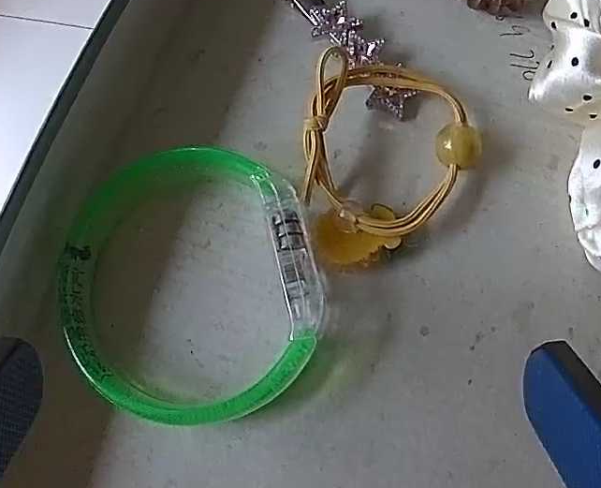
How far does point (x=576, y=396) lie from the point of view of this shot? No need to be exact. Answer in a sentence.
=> Point (x=576, y=396) is at a depth of 9 centimetres.
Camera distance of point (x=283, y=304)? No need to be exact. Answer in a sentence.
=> From where the picture was taken, point (x=283, y=304) is about 16 centimetres away.
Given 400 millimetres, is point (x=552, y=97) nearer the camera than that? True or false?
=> True
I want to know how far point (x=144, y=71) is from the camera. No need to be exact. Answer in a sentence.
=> The depth of point (x=144, y=71) is 18 centimetres.
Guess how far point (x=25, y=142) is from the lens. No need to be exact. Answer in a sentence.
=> The z-distance from the camera to point (x=25, y=142) is 85 centimetres.
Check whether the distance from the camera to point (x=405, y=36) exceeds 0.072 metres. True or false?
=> True
